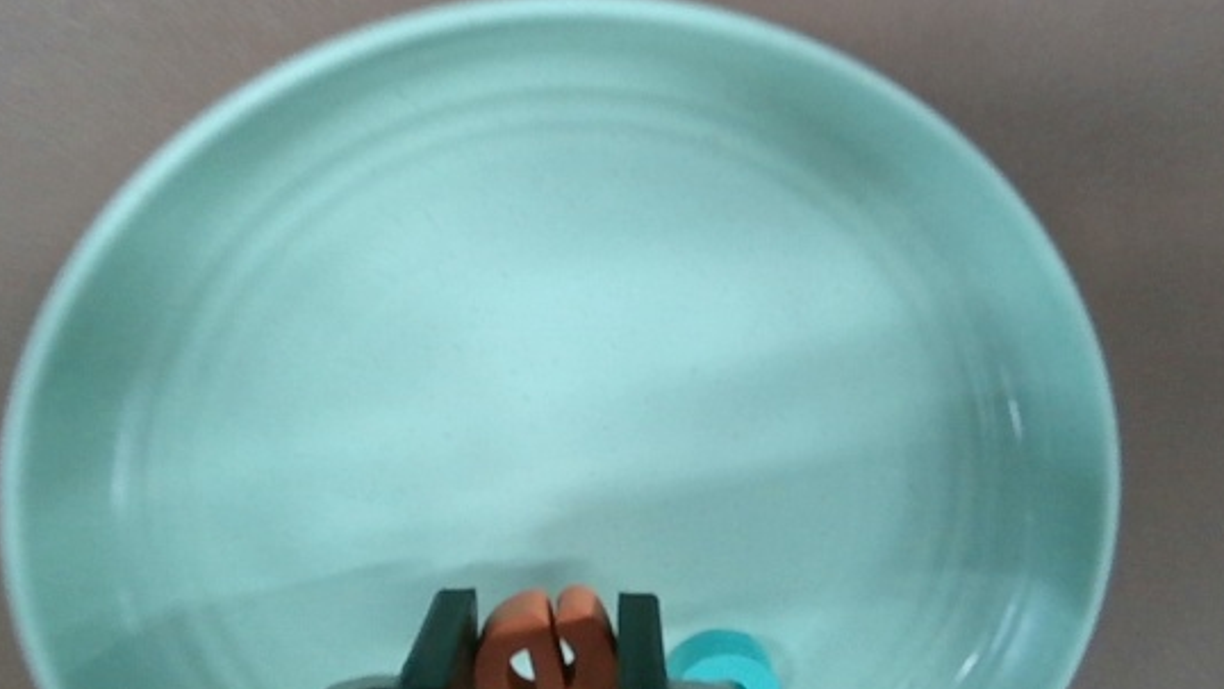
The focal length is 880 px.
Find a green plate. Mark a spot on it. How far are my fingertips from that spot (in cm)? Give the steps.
Where the fingertips would meet: pixel (550, 646), depth ≈ 16.4 cm
Green plate: pixel (615, 294), depth ≈ 16.7 cm
Forward = object depth − fingertip depth = 16.7 − 16.4 = 0.3 cm
Right of the fingertips ≈ 1.2 cm
Down from the fingertips ≈ -6.6 cm
Distance = √(forward² + right² + down²) = √(0.3² + 1.2² + (-6.6)²) = 6.7 cm
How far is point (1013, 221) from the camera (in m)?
0.15
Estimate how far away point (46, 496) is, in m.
0.15
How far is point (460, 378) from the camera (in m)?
0.17
